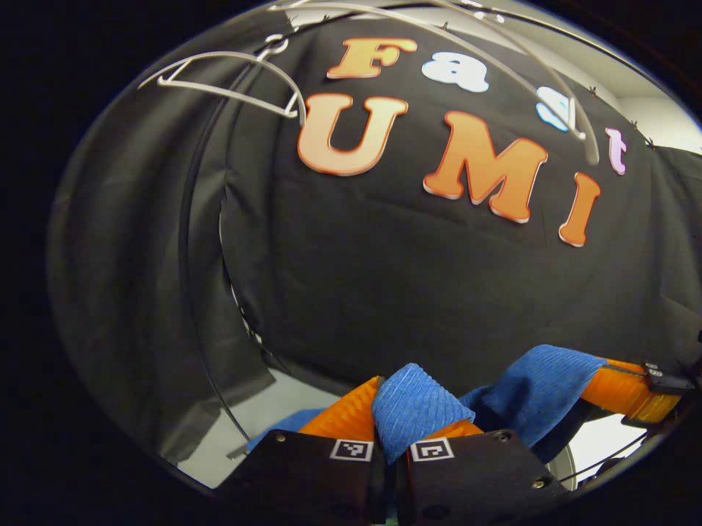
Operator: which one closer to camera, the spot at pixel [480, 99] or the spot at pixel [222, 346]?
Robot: That's the spot at pixel [480, 99].
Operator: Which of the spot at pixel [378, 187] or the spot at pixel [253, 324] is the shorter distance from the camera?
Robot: The spot at pixel [378, 187] is closest.
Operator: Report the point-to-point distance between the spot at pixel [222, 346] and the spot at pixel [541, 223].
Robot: Estimated: 1.171 m.
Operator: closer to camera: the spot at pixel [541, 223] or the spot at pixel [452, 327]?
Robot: The spot at pixel [541, 223] sits closer.
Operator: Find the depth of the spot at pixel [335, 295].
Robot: About 0.797 m from the camera.
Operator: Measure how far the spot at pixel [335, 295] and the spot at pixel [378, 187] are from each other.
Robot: Best guess: 0.426 m.
